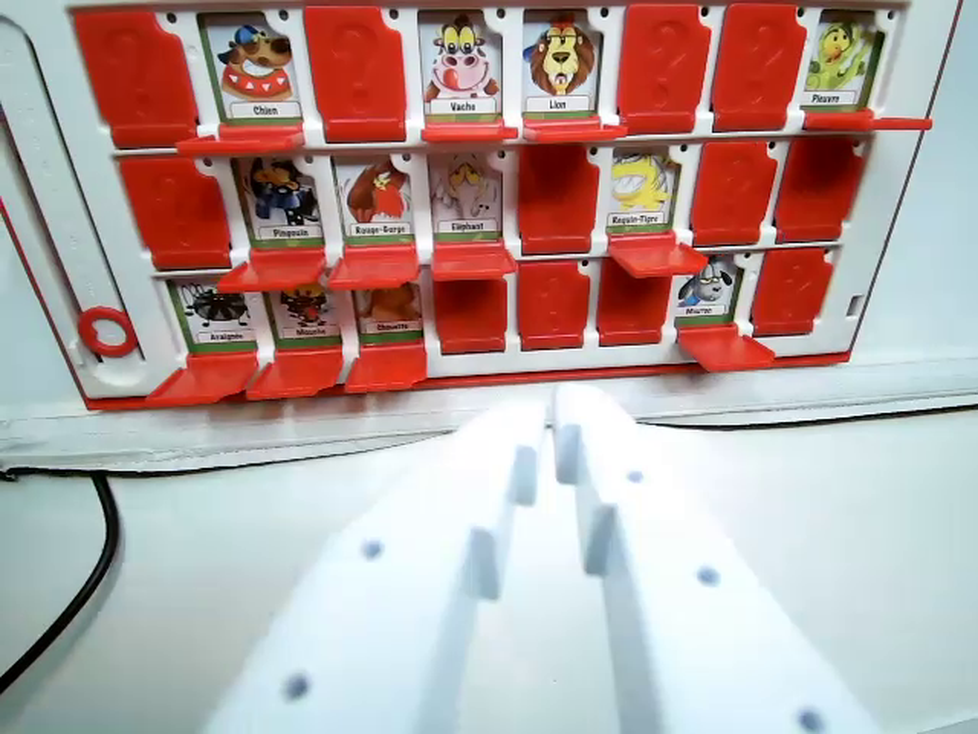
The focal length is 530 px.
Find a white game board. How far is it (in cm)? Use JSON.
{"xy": [61, 230], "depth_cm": 17.8}
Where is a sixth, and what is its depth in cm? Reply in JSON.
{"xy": [631, 303], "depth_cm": 21.0}
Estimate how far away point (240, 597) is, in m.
0.209
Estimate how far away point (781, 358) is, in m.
0.232
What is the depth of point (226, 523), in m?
0.219
